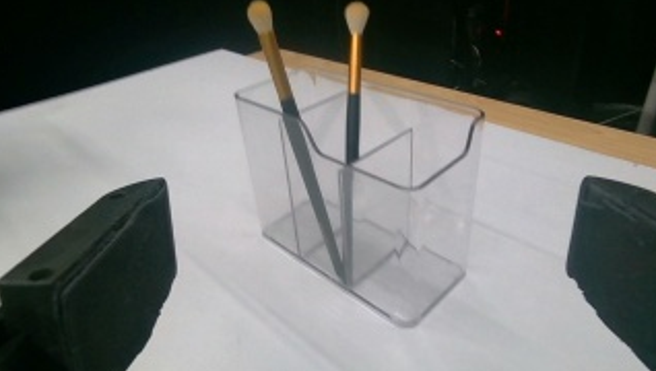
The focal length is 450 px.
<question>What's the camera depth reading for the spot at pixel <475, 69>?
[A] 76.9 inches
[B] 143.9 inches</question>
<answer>[A]</answer>
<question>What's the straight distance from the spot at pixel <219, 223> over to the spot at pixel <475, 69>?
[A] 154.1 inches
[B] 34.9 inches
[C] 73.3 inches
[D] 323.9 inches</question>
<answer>[C]</answer>
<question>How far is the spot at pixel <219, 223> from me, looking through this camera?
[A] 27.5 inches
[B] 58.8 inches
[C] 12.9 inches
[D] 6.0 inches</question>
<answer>[C]</answer>
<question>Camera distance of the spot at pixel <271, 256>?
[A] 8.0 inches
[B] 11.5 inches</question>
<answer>[B]</answer>
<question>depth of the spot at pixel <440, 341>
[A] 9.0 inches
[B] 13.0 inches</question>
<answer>[A]</answer>
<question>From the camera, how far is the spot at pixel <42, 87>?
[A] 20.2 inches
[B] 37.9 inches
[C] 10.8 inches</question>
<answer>[B]</answer>
